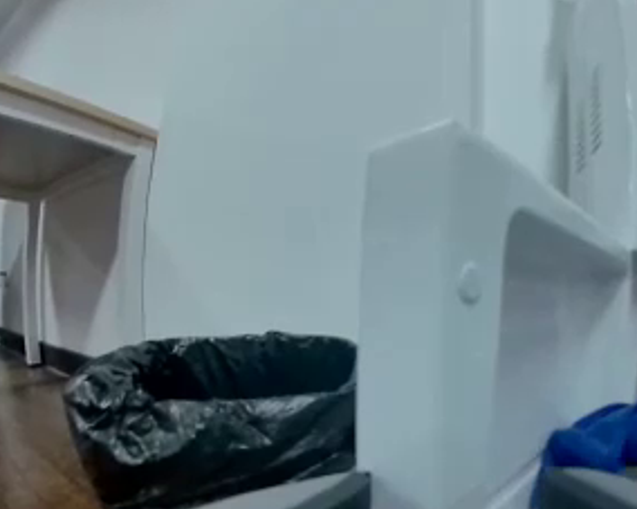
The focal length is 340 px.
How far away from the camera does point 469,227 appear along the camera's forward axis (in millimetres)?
85

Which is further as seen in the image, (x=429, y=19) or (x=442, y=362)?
(x=429, y=19)

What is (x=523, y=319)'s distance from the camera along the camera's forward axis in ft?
0.39

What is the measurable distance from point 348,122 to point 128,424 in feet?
1.30

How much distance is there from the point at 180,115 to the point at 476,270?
2.084 ft

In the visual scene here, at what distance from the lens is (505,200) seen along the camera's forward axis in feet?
0.30

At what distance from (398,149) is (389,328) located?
0.05 m

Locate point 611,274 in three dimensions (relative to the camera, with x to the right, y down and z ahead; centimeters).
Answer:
(24.3, 0.9, 21.5)

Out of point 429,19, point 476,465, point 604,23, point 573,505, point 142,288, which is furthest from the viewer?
point 142,288

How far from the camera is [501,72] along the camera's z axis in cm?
52.0

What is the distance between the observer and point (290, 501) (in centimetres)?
7.2

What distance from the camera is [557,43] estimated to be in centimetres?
47.0

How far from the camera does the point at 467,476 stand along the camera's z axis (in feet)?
0.26

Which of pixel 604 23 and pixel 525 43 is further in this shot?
pixel 525 43

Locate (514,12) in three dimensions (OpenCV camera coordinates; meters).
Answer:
(0.327, -0.484, 0.517)

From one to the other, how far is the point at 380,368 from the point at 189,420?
0.414ft

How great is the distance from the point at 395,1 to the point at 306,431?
0.53 metres

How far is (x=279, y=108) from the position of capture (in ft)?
1.62

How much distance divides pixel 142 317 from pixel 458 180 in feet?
2.83

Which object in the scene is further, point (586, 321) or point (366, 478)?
point (586, 321)

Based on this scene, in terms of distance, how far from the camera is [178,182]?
0.58 m

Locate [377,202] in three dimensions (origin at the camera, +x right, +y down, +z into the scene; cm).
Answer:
(1.7, -1.5, 9.8)

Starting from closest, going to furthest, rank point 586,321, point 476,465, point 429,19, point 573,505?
point 573,505 < point 476,465 < point 586,321 < point 429,19
